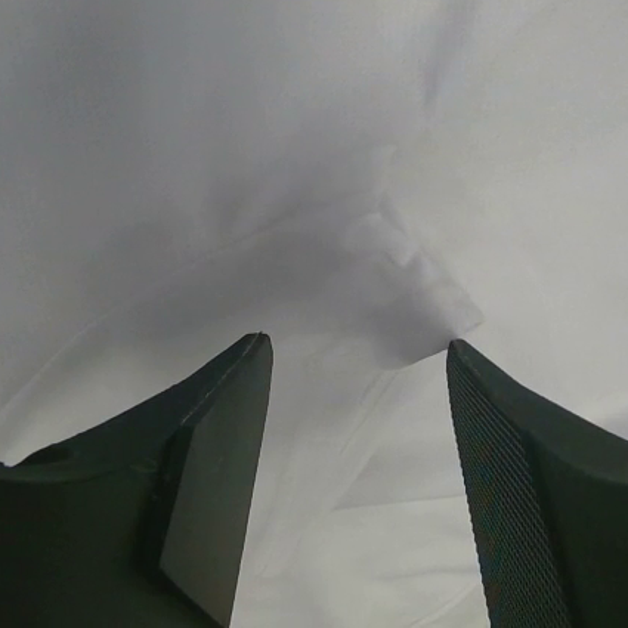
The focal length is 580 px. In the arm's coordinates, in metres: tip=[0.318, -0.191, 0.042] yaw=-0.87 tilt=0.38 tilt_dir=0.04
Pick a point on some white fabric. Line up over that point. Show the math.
White fabric: pixel (185, 133)
Where the gripper would land: (332, 288)
Gap right in the picture: about -0.035 m
Gap up in the picture: about 0.050 m
Picture right, in the arm's axes = (cos(yaw), sin(yaw)) = (cos(-0.87), sin(-0.87)) = (0.645, -0.764)
Picture up, in the arm's axes = (-sin(yaw), cos(yaw)) = (0.764, 0.645)
Move = gap right * picture right + gap up * picture up = -0.035 * (0.645, -0.764) + 0.050 * (0.764, 0.645) = (0.016, 0.059) m
Goal = tip + move = (0.318, -0.191) + (0.016, 0.059) = (0.334, -0.132) m
Length of the move = sqrt(0.016^2 + 0.059^2) = 0.061 m
Lined up to begin with (within 0.02 m)? 0.061 >= 0.02, so no
